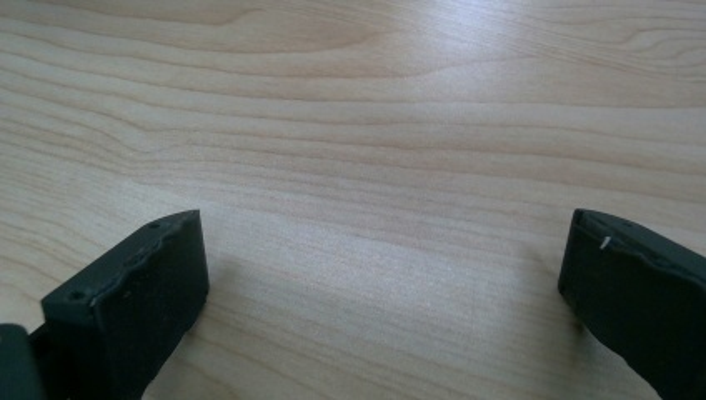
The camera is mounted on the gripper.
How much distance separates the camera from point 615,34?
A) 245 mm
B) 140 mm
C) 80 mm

B) 140 mm

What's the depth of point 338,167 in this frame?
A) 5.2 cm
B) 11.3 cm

B) 11.3 cm

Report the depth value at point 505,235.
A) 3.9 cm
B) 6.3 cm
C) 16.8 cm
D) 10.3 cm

D) 10.3 cm

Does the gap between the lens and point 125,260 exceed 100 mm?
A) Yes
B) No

B) No

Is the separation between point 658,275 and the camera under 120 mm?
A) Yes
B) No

A) Yes

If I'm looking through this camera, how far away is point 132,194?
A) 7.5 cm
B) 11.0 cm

B) 11.0 cm

